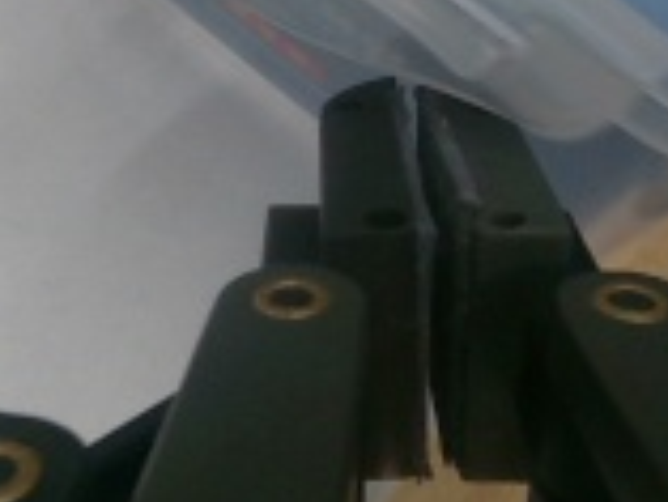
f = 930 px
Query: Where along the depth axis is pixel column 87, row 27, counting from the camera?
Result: ~14.0 centimeters.
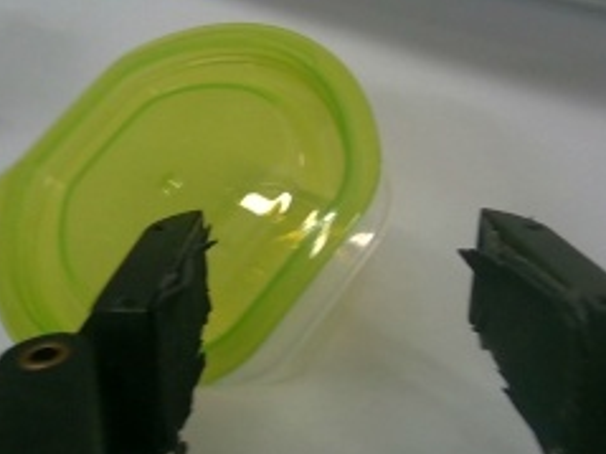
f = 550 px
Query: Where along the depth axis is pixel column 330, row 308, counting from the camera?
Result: ~17.5 centimeters.
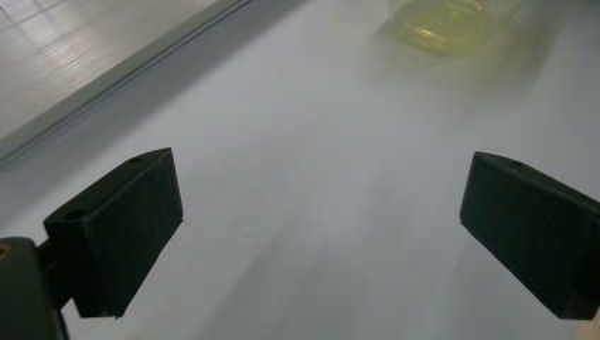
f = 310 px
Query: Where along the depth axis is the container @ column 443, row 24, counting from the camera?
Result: ~22.3 centimeters.
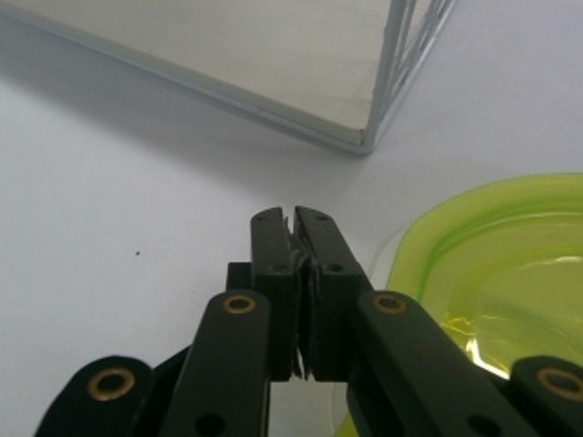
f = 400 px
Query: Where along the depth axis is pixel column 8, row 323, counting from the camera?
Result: ~15.3 centimeters.
